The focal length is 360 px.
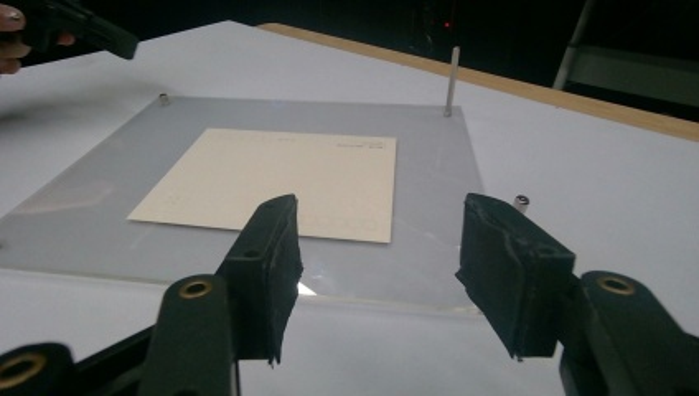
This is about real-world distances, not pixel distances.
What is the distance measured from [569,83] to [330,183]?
165.8 cm

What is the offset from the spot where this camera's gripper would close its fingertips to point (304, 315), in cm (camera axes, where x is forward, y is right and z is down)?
(7.9, -3.3, 5.7)

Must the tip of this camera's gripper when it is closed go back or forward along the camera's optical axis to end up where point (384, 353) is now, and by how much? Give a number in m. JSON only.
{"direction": "forward", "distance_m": 0.064}

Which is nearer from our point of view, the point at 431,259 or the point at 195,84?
the point at 431,259

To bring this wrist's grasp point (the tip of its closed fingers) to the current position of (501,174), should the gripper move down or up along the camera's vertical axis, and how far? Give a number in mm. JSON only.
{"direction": "up", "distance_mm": 26}

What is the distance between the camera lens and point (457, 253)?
0.23 metres

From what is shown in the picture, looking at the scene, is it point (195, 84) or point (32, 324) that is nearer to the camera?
point (32, 324)

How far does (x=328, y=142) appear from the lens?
32.7 centimetres

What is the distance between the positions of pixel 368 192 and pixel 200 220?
122 millimetres

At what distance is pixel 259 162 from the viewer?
0.30m

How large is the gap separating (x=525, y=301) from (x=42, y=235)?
292mm

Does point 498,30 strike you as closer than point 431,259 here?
No

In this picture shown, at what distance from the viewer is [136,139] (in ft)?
1.09

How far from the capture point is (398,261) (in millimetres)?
221

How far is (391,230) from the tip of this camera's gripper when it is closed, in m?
0.13

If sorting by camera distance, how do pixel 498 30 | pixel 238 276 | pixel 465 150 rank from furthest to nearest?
pixel 498 30 > pixel 465 150 > pixel 238 276

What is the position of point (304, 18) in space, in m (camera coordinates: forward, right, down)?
(1.435, -0.179, -0.718)

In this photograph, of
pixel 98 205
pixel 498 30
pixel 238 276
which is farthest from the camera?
pixel 498 30

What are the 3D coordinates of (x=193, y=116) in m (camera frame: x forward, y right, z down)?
(0.370, -0.161, -0.084)

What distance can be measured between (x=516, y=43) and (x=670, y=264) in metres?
1.63

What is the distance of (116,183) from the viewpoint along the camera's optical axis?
11.03 inches

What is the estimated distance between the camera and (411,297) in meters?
0.20

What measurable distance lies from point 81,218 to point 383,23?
161.9 centimetres

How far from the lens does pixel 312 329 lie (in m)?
0.19

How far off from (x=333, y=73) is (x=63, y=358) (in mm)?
449

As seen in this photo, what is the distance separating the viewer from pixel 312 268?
0.22 meters

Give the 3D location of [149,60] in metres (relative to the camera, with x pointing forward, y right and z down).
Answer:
(0.499, -0.280, -0.193)
